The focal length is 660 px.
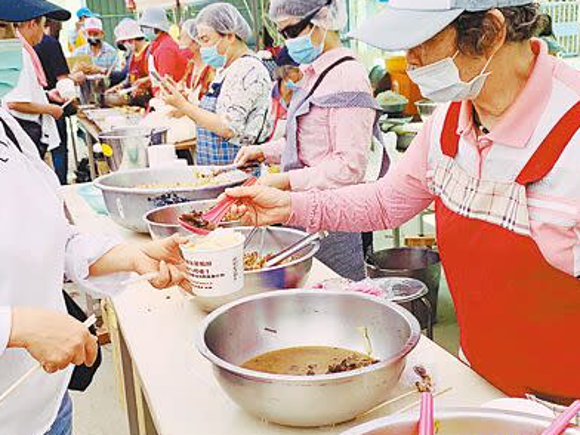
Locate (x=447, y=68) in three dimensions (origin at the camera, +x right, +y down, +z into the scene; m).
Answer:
(0.33, -0.31, 1.43)

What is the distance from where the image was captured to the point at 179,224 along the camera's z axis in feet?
7.20

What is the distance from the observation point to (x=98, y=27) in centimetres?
1042

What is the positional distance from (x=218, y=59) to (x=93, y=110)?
3860 millimetres

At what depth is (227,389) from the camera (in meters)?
1.35

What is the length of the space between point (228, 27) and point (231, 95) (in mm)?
607

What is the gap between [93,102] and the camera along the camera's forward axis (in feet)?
32.2

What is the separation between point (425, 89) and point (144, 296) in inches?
47.8

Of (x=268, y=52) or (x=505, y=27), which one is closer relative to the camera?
(x=505, y=27)

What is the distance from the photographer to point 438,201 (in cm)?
169

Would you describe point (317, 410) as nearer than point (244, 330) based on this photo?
Yes

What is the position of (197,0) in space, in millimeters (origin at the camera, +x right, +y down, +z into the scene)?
(-1293, -3004, 9287)

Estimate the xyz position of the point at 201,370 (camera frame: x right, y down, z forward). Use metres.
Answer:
(-0.23, 0.40, 1.67)

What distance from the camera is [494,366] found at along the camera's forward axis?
152 centimetres

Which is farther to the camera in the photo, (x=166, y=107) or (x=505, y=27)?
(x=166, y=107)

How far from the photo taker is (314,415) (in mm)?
1301

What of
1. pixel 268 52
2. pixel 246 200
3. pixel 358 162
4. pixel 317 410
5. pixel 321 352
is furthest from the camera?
pixel 268 52

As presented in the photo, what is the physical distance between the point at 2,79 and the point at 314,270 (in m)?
1.32

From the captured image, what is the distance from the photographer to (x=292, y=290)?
5.73 feet

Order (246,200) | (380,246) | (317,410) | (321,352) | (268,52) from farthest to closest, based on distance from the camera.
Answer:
(380,246)
(268,52)
(246,200)
(321,352)
(317,410)

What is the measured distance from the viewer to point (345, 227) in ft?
6.74

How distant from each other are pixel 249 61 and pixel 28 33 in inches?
83.5

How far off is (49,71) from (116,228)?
4.30 metres
